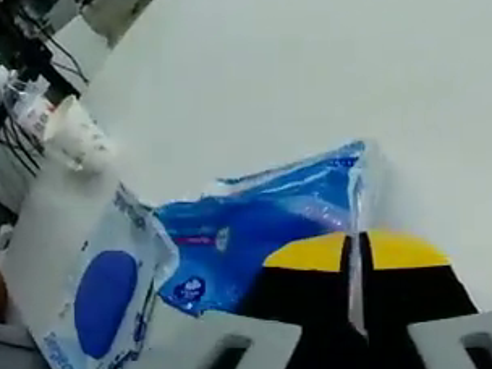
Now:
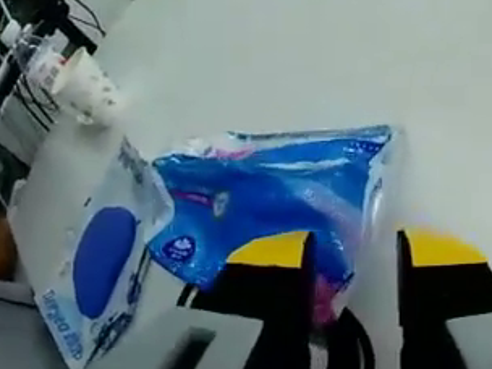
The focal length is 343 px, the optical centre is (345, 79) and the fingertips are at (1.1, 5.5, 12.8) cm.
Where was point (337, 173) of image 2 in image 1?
[322, 184]
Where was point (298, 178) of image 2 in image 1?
[289, 196]
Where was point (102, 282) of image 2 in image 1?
[106, 323]
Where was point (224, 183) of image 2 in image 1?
[223, 218]
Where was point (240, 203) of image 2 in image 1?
[240, 233]
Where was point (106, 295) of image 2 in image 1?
[110, 335]
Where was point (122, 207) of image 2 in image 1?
[122, 251]
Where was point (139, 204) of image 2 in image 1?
[139, 246]
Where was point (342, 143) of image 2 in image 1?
[323, 163]
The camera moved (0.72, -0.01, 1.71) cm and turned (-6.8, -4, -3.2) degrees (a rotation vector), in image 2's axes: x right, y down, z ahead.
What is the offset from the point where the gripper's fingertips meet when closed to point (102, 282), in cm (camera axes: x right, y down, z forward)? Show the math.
Same point in image 1: (106, 323)
Lens distortion: too large to triangulate
Depth by eye ≈ 18.3 cm
Right of the camera ≈ -19.3 cm
Down from the camera ≈ 16.1 cm
From the fingertips = (right, down, depth) − fingertips = (-19.3, 16.1, 18.3) − (1.1, 5.5, 12.8) = (-20.4, 10.6, 5.5) cm
If I closed now, would that point be between the fingertips? no
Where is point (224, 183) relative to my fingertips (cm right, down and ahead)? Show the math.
Same point in image 1: (223, 218)
Lens distortion: too large to triangulate
Depth by eye ≈ 14.9 cm
Right of the camera ≈ -5.7 cm
Down from the camera ≈ 4.9 cm
From the fingertips = (right, down, depth) − fingertips = (-5.7, 4.9, 14.9) − (1.1, 5.5, 12.8) = (-6.8, -0.6, 2.1) cm
If I closed now, would that point be between the fingertips? no
